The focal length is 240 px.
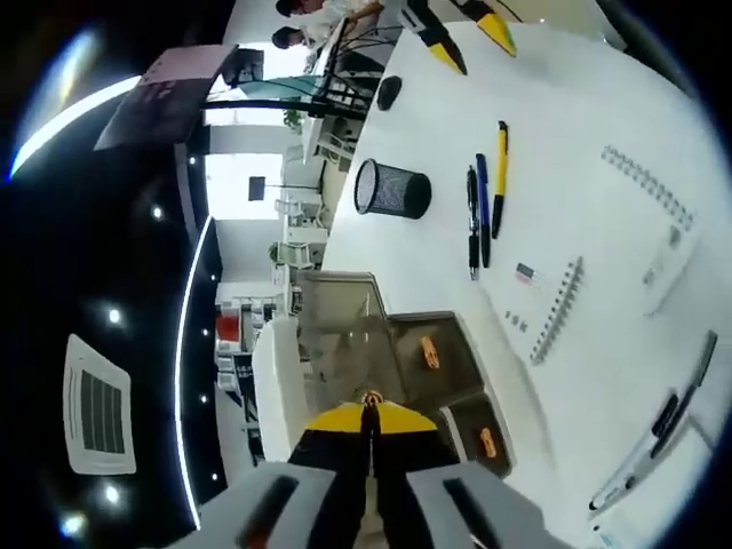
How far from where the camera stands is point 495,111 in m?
0.205

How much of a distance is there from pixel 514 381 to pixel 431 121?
398 millimetres

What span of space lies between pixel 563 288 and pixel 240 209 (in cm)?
565.3

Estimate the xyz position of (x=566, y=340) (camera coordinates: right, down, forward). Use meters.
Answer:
(0.177, 0.045, 0.162)

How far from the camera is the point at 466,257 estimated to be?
0.945 feet

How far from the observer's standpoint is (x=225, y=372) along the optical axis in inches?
166.29

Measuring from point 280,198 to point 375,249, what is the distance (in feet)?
15.746

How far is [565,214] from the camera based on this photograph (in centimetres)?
15.7

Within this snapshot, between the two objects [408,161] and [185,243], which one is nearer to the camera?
[408,161]

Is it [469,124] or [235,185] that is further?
[235,185]

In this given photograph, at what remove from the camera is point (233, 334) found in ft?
15.841

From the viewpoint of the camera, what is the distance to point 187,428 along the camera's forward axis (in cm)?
273.6

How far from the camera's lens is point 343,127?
7.013 ft

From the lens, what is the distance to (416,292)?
393 millimetres

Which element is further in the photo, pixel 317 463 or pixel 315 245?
pixel 315 245

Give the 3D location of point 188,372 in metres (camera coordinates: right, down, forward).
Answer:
(-3.372, 1.504, 3.314)

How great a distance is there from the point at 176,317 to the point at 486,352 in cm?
450.1
